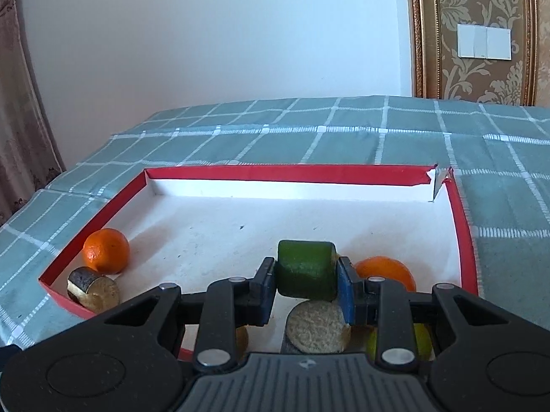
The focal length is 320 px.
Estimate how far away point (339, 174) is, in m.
0.285
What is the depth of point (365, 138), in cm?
41.6
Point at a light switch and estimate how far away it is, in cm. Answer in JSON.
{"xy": [497, 36], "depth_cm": 64.9}
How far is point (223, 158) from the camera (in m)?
0.412
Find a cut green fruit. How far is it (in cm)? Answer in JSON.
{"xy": [306, 265], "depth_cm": 13.0}
